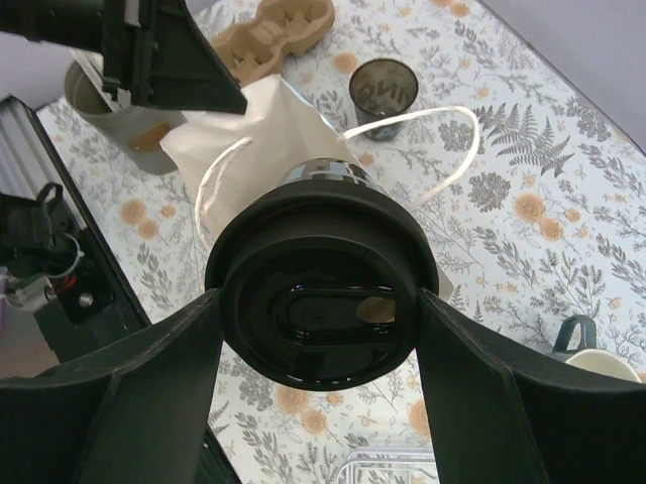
From the camera, how far is pixel (23,185) (mm)? No need to be exact.
627 millimetres
Which one is closer up, pixel (119,218) or pixel (236,202)?
pixel (236,202)
Please tell me the depth of pixel (26,129) as seen from the camera. In mm, please. No need to be exact.
655 millimetres
